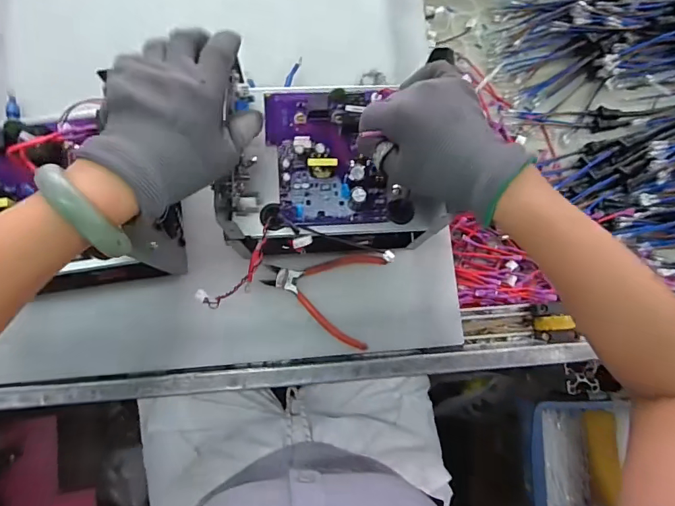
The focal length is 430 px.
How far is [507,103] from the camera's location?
2.171 ft

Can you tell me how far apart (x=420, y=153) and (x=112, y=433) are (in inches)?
44.84

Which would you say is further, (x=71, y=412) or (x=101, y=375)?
(x=71, y=412)

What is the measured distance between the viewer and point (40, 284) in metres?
0.278

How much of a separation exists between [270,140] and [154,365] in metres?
0.319

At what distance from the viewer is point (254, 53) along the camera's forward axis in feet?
1.881

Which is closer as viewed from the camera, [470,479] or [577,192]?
[577,192]

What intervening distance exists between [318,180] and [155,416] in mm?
424

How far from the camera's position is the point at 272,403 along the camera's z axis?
0.640m

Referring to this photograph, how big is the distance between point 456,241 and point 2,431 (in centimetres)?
87.3

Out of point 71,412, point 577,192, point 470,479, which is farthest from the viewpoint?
point 470,479

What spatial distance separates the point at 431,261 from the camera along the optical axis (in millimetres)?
536

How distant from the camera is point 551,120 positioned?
66.5cm

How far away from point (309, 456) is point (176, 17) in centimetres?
57.2

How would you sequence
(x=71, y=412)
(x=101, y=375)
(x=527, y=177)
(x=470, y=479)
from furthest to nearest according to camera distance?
(x=470, y=479)
(x=71, y=412)
(x=101, y=375)
(x=527, y=177)

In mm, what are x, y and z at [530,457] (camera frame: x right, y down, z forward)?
(247, 262, 557)

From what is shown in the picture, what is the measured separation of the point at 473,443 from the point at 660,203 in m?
0.864

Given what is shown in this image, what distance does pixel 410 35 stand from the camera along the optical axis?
1.959 feet

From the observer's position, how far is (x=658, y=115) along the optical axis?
663mm

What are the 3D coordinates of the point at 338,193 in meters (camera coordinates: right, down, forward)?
(0.001, -0.055, 0.401)

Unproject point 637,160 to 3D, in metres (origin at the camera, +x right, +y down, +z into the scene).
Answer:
(0.435, -0.134, 0.629)

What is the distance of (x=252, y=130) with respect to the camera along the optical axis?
1.125 feet

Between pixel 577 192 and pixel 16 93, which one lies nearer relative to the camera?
pixel 16 93
